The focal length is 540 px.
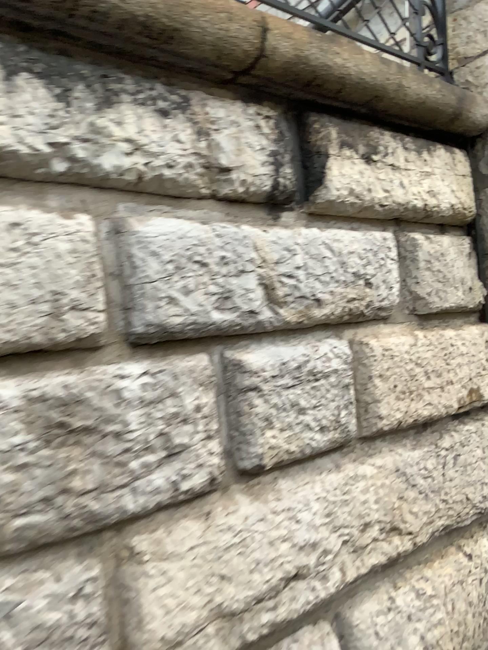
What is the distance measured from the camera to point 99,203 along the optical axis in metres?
1.49

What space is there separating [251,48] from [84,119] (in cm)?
61

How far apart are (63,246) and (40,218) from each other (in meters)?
0.08

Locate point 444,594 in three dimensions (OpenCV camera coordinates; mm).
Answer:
(817, 1119, 2178)

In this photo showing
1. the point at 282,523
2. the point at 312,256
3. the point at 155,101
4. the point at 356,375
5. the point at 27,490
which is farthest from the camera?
the point at 356,375

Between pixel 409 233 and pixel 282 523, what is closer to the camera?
pixel 282 523

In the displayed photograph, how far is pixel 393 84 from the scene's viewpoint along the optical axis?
83.9 inches

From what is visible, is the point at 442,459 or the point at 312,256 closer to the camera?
the point at 312,256

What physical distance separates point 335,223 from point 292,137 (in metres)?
0.40

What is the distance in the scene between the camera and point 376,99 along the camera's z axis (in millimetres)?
2141

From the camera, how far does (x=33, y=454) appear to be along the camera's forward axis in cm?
123

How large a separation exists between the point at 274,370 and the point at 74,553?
77 cm

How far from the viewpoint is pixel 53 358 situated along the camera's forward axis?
137 cm

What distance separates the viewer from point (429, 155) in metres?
2.44

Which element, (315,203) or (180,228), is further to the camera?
(315,203)

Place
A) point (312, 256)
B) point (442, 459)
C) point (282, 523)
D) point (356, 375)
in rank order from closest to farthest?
point (282, 523)
point (312, 256)
point (356, 375)
point (442, 459)

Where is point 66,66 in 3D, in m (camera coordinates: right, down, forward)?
(-0.45, -0.65, 1.38)

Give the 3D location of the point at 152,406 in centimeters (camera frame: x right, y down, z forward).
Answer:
(-24, 24, 143)

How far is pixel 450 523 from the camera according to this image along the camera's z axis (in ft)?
7.43

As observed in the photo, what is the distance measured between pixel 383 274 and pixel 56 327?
135 cm

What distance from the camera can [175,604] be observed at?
1.43 metres

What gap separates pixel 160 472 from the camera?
4.75 feet

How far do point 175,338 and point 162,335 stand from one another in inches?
2.2
